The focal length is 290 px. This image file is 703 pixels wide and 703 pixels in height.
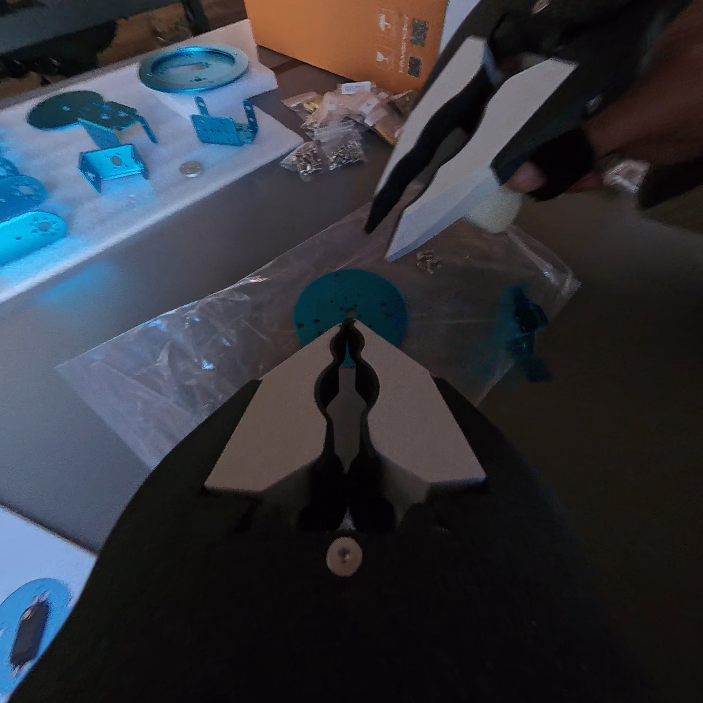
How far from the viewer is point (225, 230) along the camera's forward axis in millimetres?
248

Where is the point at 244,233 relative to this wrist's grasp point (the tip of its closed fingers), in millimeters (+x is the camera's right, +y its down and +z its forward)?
(-90, -84, 94)

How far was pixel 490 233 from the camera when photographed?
24.2 cm

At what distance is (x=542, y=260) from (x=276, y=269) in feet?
0.672

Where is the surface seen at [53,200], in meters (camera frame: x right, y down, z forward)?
(-0.263, -0.133, 0.260)

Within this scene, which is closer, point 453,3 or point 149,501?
point 149,501

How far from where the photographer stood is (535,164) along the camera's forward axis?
0.444 ft

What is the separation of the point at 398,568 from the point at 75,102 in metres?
0.528

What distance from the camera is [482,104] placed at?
0.506ft

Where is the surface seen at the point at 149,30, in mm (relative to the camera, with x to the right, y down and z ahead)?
(-866, -1378, 1267)

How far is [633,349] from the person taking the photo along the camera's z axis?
19.6 centimetres

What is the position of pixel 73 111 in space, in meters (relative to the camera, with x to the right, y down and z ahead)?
(-0.304, -0.262, 0.322)

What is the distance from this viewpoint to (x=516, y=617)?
1.70 inches

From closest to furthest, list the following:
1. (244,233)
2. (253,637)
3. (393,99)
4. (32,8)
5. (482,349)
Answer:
1. (253,637)
2. (482,349)
3. (244,233)
4. (393,99)
5. (32,8)

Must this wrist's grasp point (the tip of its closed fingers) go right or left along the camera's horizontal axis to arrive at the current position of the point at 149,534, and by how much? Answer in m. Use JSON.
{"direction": "left", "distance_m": 0.038}

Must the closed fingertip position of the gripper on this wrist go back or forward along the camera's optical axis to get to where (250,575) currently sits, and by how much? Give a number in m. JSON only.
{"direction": "back", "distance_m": 0.105}

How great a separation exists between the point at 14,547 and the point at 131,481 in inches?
2.29

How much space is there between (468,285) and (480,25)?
136 mm

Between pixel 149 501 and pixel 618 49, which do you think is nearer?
pixel 149 501

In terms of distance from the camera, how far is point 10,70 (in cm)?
116.7

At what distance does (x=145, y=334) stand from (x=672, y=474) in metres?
0.312

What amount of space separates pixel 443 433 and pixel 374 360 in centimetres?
3.6

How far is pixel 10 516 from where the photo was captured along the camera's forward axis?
15.5 cm

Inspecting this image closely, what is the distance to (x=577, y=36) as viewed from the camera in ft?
0.383

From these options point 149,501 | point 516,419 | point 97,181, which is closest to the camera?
point 149,501

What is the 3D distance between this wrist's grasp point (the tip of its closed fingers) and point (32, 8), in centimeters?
120.9

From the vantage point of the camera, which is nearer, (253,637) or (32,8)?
(253,637)
